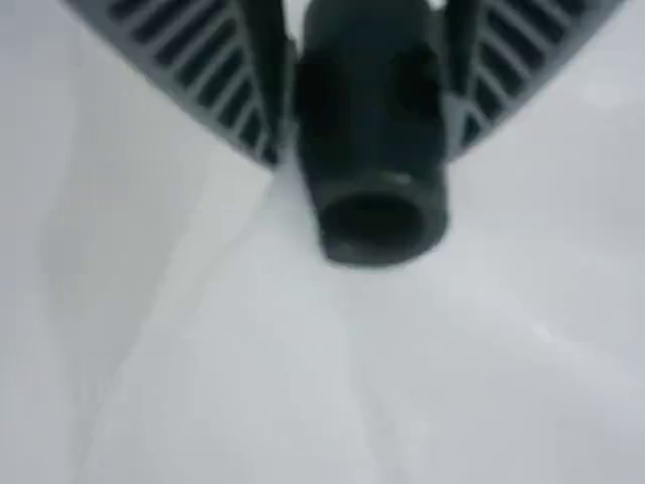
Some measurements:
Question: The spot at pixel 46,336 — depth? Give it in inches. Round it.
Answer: 8 in

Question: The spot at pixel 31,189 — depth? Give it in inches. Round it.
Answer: 7 in

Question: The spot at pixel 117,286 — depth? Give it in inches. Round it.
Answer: 7 in

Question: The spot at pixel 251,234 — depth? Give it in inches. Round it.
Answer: 7 in

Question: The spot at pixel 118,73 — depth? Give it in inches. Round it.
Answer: 6 in

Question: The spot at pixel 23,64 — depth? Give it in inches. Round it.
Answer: 6 in

